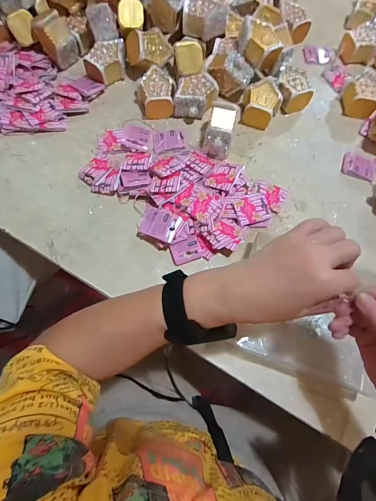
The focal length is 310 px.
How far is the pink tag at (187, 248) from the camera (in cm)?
48.3
